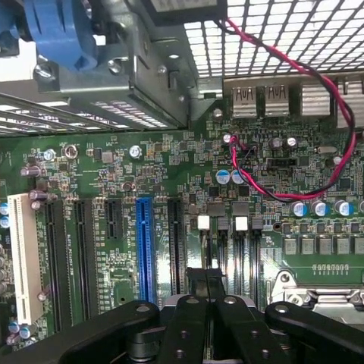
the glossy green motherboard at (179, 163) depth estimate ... 0.191 m
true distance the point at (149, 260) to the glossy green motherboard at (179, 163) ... 0.065 m
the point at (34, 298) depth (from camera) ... 0.202 m
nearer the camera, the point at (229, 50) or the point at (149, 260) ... The point at (229, 50)
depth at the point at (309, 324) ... 0.089 m
